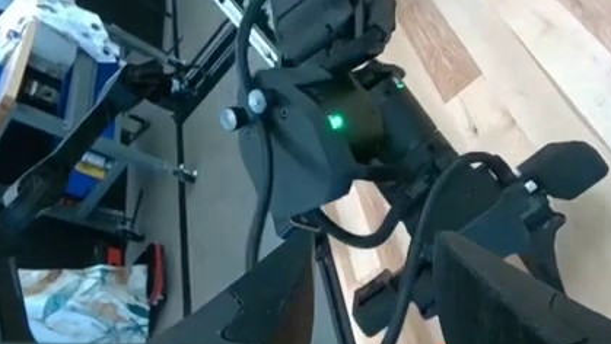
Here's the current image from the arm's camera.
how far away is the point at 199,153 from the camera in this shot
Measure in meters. I'd say 3.37 m.
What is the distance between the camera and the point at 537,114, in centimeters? 39 cm, roughly.
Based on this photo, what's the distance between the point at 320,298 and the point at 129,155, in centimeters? Best guess: 293 cm.
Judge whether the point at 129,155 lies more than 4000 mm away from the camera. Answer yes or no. No
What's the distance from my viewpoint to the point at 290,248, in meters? The point at 290,248 sits about 0.09 m away.
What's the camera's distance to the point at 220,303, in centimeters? About 7 cm.
